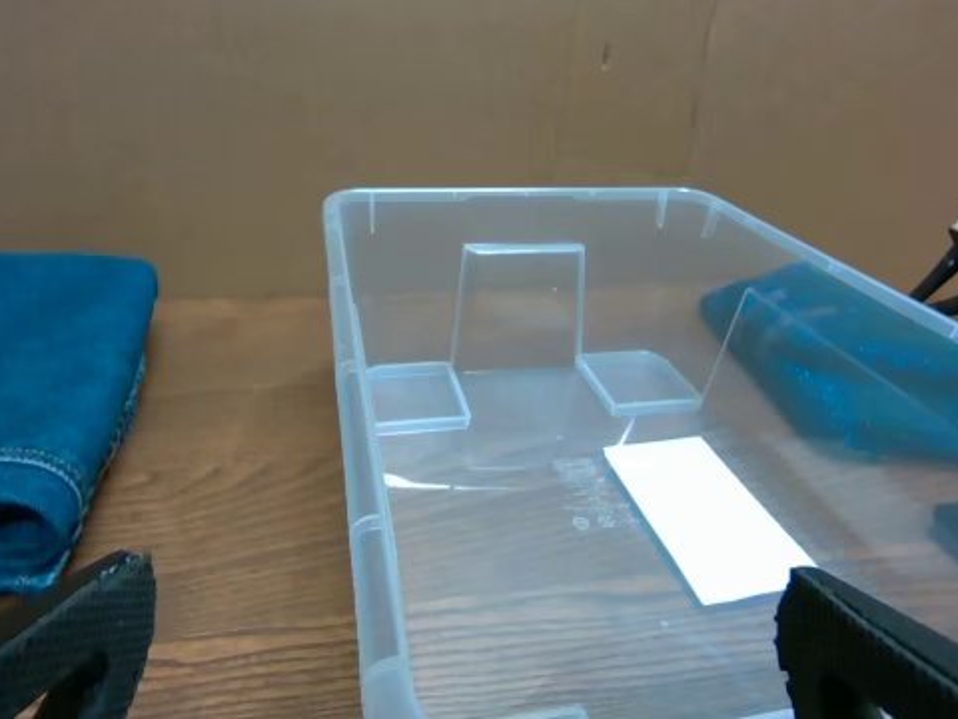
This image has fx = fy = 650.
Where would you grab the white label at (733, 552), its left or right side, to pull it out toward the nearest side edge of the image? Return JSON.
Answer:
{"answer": "right"}
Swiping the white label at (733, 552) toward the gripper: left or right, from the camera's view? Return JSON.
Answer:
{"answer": "left"}
